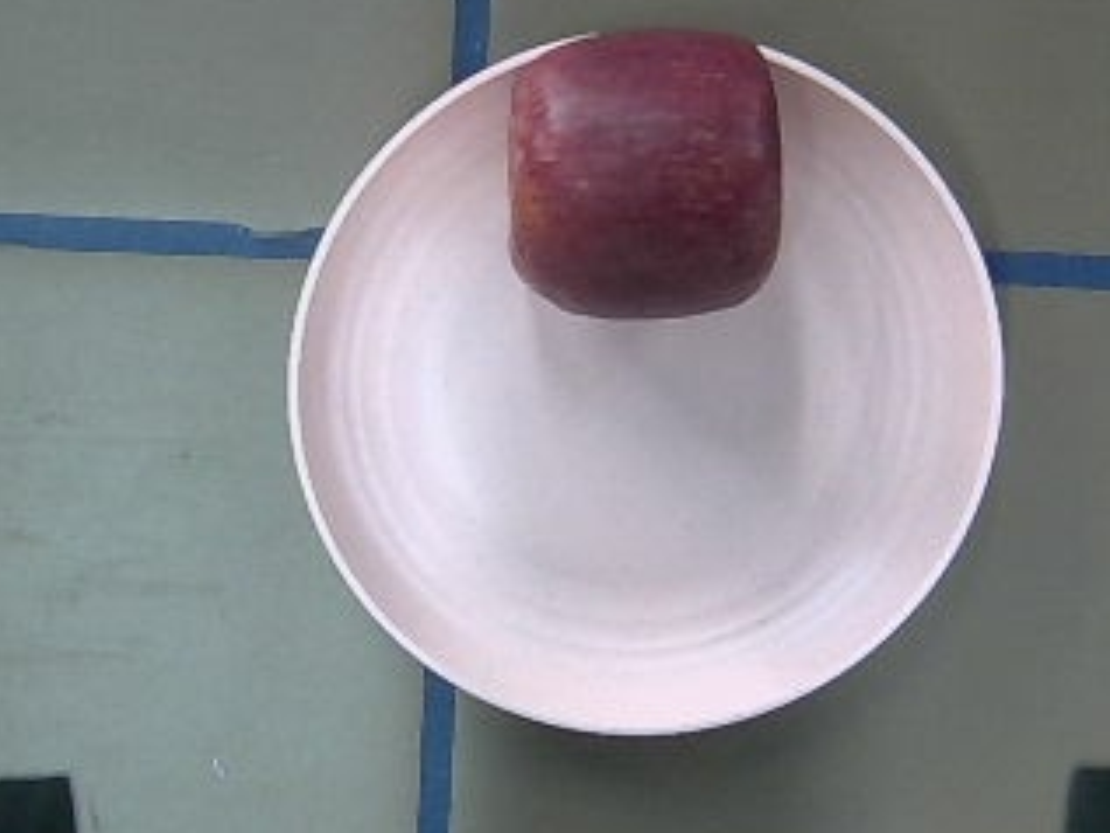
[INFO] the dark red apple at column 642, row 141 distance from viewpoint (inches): 15.2
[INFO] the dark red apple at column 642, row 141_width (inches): 2.5
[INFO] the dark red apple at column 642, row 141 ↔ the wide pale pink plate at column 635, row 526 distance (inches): 5.3
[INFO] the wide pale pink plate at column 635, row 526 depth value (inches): 18.8
